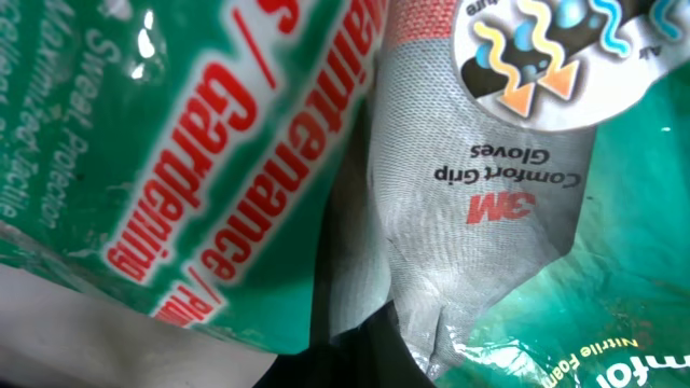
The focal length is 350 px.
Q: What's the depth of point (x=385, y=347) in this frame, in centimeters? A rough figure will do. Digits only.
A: 6
